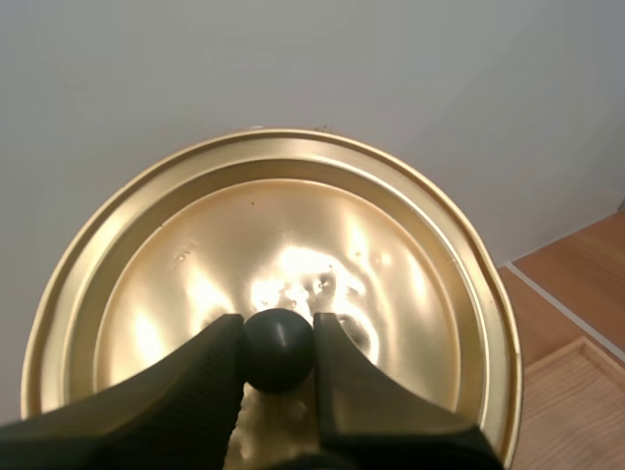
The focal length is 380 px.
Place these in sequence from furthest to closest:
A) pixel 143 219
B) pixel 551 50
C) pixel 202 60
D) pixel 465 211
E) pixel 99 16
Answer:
pixel 465 211
pixel 551 50
pixel 202 60
pixel 99 16
pixel 143 219

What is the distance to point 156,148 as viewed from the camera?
26.2cm

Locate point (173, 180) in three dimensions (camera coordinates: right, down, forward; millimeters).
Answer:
(-56, -22, 155)

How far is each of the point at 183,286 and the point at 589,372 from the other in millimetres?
507

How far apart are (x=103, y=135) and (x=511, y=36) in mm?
336

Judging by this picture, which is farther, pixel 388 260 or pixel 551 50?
pixel 551 50

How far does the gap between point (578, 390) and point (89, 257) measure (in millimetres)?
520

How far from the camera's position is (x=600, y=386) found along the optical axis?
1.426 feet

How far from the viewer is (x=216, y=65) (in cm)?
24.4

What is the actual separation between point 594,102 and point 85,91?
1.675 ft

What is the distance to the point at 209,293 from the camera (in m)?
0.149

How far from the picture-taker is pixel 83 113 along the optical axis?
0.756 ft

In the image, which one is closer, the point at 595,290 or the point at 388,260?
the point at 388,260

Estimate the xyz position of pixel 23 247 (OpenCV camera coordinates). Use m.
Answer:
(-0.203, 0.009, 0.269)

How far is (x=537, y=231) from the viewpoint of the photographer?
0.574 metres

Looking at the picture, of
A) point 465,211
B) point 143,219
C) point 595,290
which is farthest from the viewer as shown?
point 595,290

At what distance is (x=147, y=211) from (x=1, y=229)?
0.574 feet

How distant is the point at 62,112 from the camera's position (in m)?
0.225

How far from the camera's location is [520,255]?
1.987 feet

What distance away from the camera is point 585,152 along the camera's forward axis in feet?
1.616

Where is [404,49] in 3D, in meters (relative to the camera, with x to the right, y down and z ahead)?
(0.071, -0.143, 0.290)

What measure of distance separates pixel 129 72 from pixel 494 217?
0.447m

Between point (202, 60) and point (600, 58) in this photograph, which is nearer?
point (202, 60)
